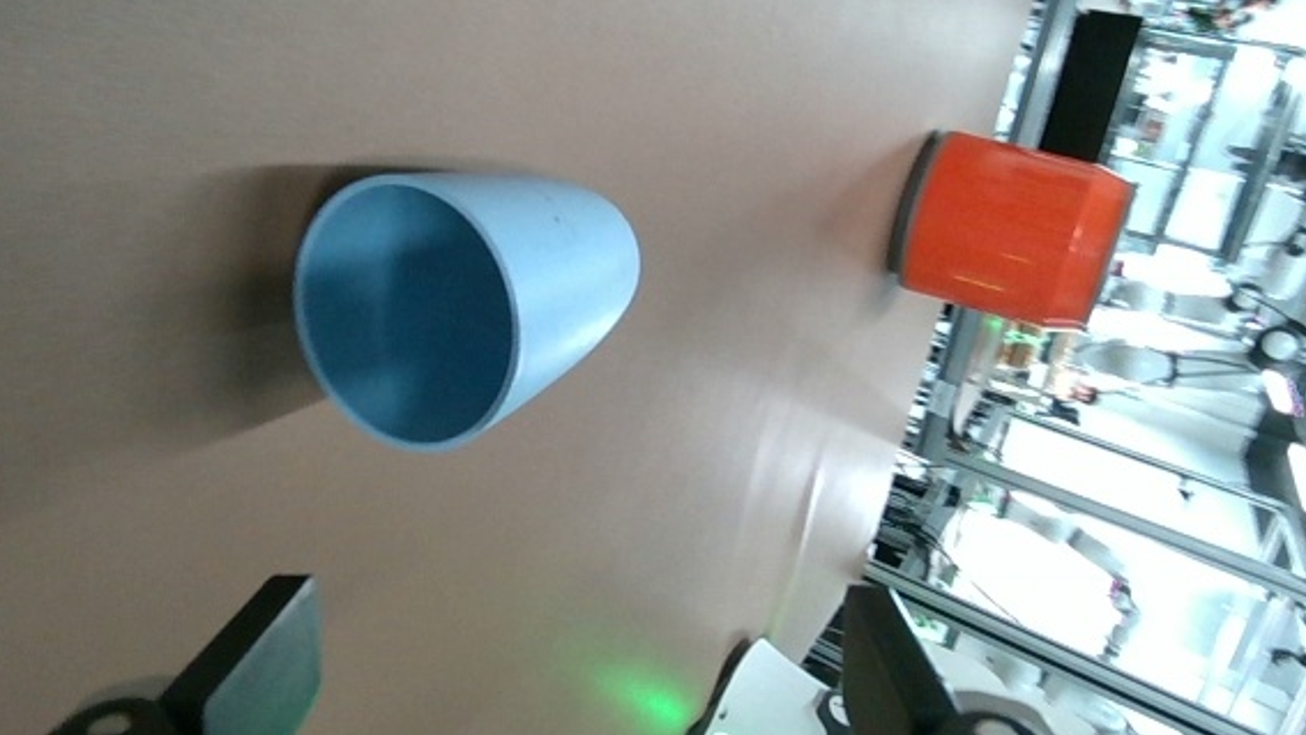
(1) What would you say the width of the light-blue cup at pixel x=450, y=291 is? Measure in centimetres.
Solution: About 7.2 cm.
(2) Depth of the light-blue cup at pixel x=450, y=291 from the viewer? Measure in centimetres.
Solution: About 29.2 cm.
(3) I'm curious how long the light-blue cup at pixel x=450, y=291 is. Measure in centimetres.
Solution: About 10.4 cm.
